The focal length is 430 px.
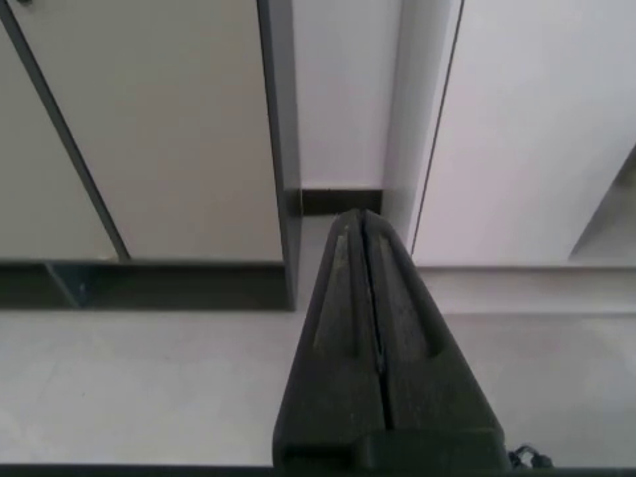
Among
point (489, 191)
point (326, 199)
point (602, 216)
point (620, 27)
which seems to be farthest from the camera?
point (326, 199)

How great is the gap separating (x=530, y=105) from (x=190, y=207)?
0.50 m

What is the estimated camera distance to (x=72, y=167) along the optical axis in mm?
610

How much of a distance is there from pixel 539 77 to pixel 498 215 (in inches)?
8.85

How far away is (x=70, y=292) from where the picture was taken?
0.81 m

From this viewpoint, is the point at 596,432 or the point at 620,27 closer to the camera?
the point at 620,27

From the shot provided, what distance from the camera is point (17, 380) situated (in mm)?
774

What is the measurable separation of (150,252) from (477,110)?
551 mm

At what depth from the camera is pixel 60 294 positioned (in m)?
0.86

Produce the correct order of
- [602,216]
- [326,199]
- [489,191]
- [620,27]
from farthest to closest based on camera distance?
[326,199] → [602,216] → [489,191] → [620,27]

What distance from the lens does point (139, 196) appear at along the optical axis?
0.65 m

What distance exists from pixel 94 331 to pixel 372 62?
73.7 cm

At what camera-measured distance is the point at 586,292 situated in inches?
34.11

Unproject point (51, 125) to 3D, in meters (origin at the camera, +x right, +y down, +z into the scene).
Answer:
(-0.345, -0.146, 0.564)

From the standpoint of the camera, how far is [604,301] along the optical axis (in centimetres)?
86.0

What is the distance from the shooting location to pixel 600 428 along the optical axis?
0.72m

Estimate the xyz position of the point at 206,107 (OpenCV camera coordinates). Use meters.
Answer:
(-0.140, -0.163, 0.545)

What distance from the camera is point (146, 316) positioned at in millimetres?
858

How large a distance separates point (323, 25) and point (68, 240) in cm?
56.9

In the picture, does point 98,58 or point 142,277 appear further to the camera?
point 142,277

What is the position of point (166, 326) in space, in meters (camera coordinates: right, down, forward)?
(-0.296, 0.172, 0.845)

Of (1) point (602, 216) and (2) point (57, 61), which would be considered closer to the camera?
(2) point (57, 61)

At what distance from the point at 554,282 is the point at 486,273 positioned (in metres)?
0.14
